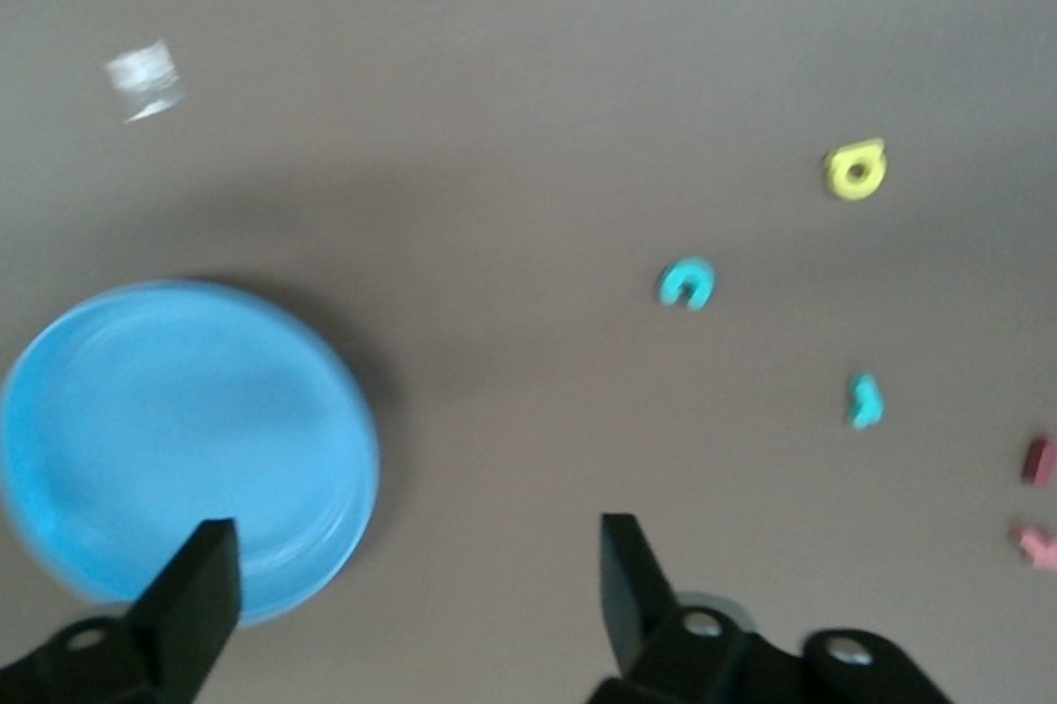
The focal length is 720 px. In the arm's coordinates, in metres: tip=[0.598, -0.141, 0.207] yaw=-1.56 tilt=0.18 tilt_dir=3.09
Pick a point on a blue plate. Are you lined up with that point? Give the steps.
Blue plate: pixel (173, 405)
Going straight down, the gripper lands at: (451, 275)
Gap right in the image ≈ -0.153 m
Gap up in the image ≈ -0.068 m
Image right, in the arm's axes = (cos(yaw), sin(yaw)) = (cos(-1.56), sin(-1.56)) = (0.011, -1.000)
Image up, in the arm's axes = (-sin(yaw), cos(yaw)) = (1.000, 0.011)
Move = gap right × image right + gap up × image up = -0.153 × (0.011, -1.000) + (-0.068) × (1.000, 0.011) = (-0.070, 0.152) m
Target = tip + move = (0.598, -0.141) + (-0.070, 0.152) = (0.528, 0.011) m
Distance to move = √((-0.070)² + 0.152²) = 0.167 m
Lined up (within 0.02 m)? 0.167 ≥ 0.02, so no
